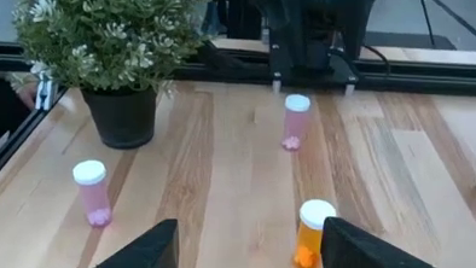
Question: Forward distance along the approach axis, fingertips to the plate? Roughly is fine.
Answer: not found

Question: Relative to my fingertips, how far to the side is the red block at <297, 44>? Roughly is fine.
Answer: red block not found

